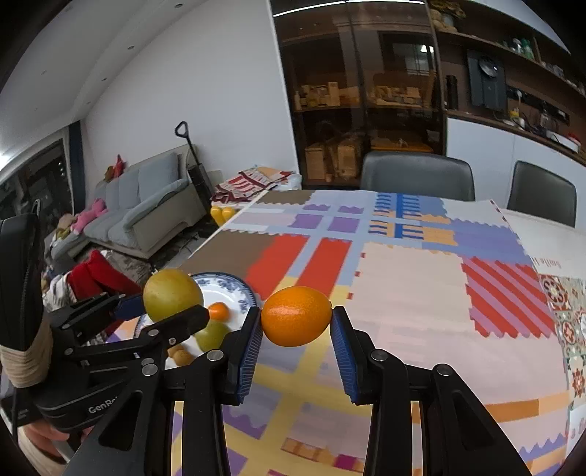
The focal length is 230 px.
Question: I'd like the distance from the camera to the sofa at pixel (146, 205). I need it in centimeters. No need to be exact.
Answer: 148 cm

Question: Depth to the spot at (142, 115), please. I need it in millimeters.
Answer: 1765 mm

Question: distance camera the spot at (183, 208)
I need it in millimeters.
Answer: 1882 mm

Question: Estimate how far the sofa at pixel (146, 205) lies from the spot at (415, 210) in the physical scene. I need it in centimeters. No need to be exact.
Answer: 180 cm

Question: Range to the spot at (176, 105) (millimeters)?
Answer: 1585 mm

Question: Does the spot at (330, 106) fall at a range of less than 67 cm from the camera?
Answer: no

